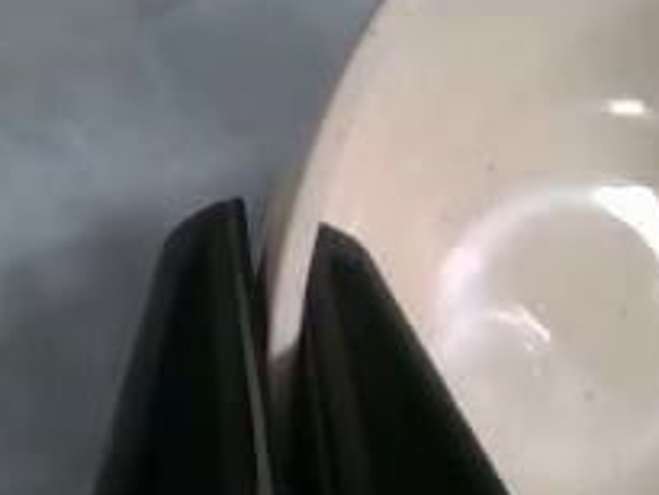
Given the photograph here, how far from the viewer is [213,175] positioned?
71.7 centimetres

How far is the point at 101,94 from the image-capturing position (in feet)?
2.32

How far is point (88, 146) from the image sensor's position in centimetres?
70.3

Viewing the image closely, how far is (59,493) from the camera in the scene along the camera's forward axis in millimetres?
686

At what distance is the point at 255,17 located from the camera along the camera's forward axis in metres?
0.73

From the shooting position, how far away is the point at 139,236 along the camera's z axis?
0.70m

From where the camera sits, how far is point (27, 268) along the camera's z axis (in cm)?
68.9
